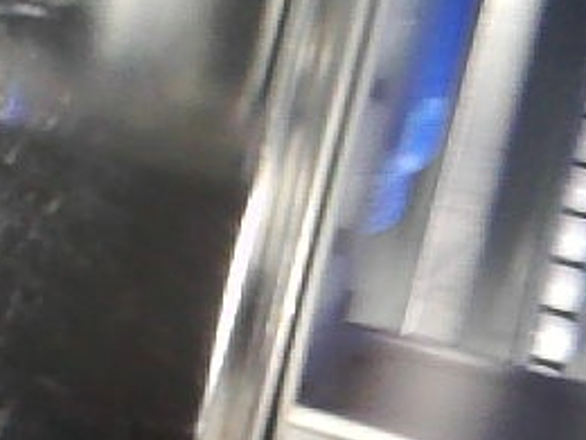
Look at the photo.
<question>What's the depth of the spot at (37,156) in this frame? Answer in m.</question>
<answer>0.163 m</answer>
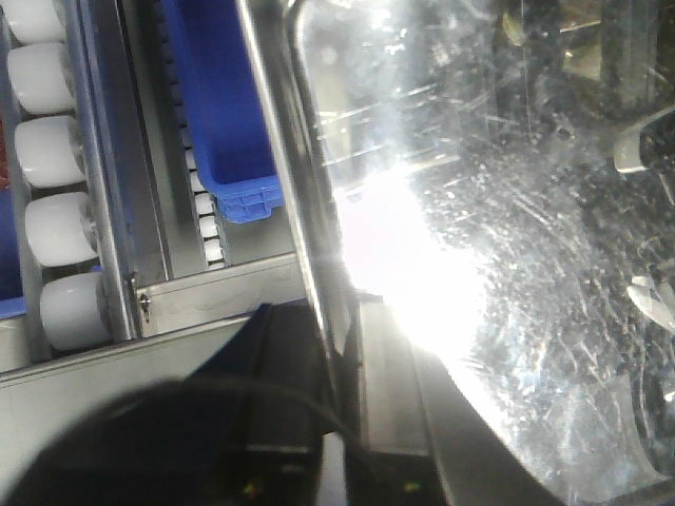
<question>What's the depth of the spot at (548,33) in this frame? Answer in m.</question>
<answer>0.146 m</answer>
